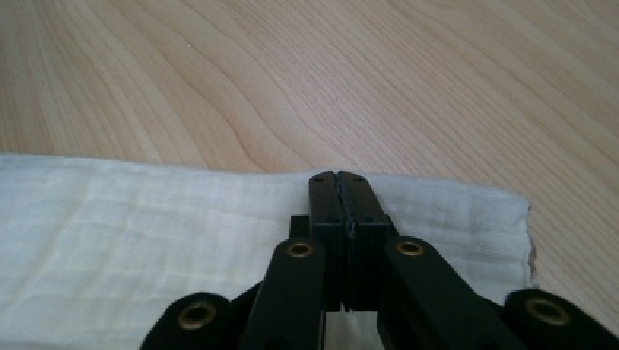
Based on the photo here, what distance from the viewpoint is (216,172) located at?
0.127m

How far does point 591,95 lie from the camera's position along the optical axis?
138 mm

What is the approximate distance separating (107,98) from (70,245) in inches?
2.64

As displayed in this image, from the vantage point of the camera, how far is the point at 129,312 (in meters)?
0.106

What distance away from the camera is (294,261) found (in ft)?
0.213

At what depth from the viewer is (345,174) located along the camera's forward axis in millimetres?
97

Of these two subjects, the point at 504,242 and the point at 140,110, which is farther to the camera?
the point at 140,110

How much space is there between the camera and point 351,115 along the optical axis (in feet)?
0.447

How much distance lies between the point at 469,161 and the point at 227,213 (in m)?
0.097

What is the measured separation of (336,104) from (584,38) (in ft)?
0.411

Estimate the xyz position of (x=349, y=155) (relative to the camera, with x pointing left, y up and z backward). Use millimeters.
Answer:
(-16, 8, -129)

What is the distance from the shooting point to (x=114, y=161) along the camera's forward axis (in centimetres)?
13.0

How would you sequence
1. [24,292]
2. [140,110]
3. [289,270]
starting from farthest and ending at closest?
1. [140,110]
2. [24,292]
3. [289,270]

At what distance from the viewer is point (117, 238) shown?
0.117m

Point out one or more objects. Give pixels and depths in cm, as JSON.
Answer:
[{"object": "cloth", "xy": [148, 241], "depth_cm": 11.6}]

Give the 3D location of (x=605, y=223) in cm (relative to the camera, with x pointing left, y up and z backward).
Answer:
(-10.8, -1.8, -11.5)

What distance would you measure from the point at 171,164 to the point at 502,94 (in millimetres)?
145

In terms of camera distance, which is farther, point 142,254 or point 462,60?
point 462,60
